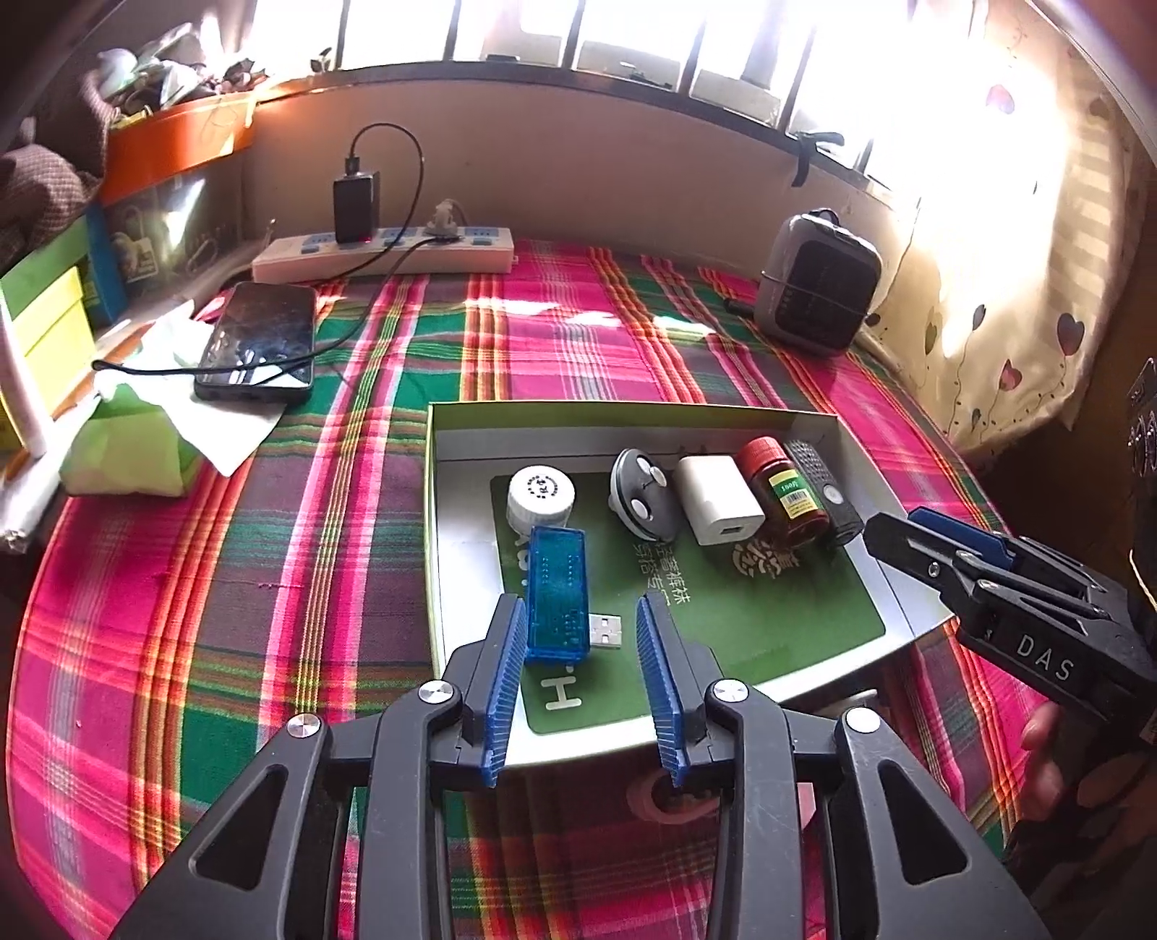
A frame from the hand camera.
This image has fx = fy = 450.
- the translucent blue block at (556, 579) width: 2 centimetres
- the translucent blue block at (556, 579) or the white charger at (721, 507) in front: the translucent blue block
